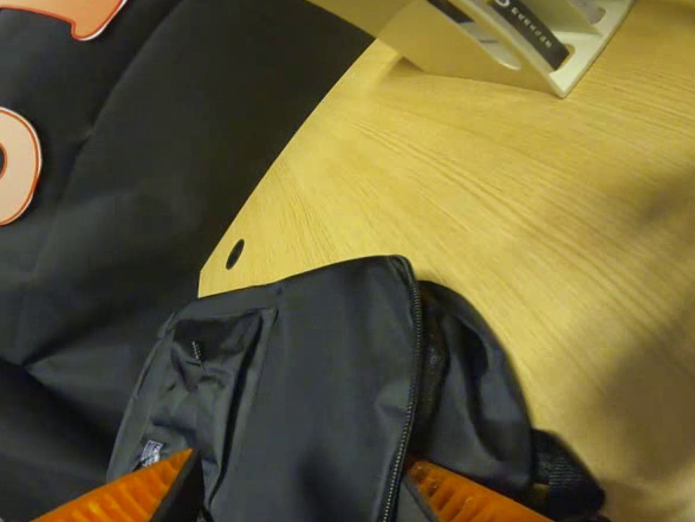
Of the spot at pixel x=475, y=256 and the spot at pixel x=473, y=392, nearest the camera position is the spot at pixel x=473, y=392.
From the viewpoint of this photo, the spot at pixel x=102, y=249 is 640 mm away.
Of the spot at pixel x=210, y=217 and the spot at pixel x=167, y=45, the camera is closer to the spot at pixel x=167, y=45.
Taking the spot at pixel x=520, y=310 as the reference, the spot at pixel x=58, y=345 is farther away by 502 mm.
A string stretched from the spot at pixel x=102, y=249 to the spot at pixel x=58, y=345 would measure 335 mm.
